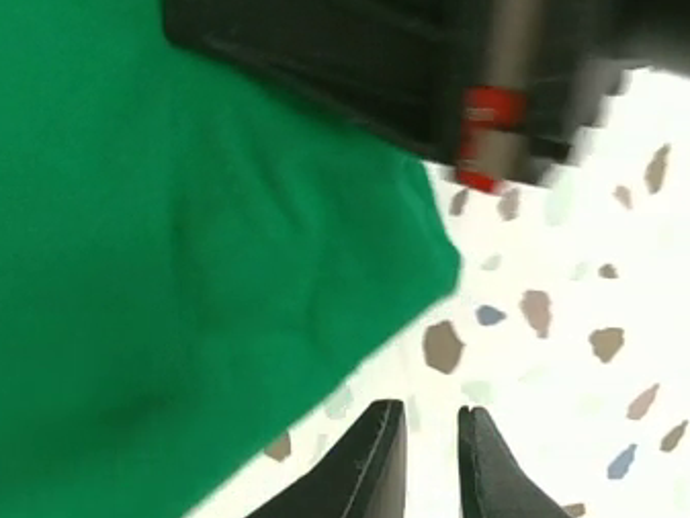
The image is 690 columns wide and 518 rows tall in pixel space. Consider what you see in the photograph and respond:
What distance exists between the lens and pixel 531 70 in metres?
0.126

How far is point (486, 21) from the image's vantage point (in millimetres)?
128

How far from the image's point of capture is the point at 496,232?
0.260 m

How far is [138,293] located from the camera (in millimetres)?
200

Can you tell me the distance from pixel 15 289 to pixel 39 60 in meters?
0.051

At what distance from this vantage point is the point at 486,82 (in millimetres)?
132

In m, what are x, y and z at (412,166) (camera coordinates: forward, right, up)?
(0.213, 0.018, 0.024)

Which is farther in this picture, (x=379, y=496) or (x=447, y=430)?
(x=447, y=430)

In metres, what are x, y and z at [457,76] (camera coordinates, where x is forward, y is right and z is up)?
(0.136, 0.019, 0.031)

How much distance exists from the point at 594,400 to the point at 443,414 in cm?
7.2

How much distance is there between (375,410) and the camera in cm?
13.8

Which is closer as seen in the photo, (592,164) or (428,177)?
(428,177)

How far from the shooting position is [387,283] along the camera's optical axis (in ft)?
0.724

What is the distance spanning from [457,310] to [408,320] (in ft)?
0.124

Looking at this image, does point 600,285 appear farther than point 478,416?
Yes

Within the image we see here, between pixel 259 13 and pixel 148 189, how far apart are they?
0.053 m

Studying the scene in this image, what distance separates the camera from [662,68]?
0.441 feet

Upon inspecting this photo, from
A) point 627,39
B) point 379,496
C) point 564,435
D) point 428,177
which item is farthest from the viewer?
point 564,435

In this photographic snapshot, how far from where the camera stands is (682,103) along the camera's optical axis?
28.9 centimetres

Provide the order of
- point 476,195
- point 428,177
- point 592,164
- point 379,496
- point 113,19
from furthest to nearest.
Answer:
point 592,164
point 476,195
point 428,177
point 113,19
point 379,496

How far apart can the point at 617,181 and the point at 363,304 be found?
4.66 inches

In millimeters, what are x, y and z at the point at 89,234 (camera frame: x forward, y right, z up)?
(199, -59, 6)

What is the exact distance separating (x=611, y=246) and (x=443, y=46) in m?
0.161
